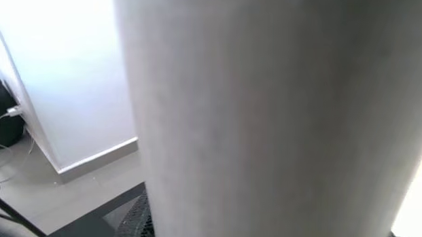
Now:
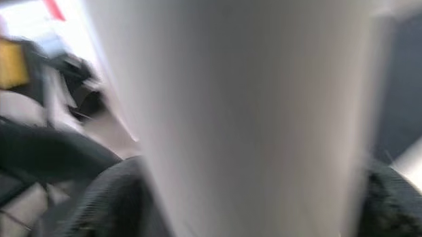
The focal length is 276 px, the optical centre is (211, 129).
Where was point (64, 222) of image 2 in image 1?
on the gripper
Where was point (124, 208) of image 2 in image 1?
on the gripper
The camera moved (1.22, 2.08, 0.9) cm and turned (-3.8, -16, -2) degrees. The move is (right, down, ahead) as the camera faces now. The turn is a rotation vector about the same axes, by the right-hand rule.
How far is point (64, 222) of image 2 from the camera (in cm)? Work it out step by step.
Match in image 1: it moves with the camera, so can't triangulate
Depth by eye ≈ 6.2 cm
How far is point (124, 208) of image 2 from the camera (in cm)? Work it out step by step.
Match in image 1: it moves with the camera, so can't triangulate
Depth by eye ≈ 7.1 cm
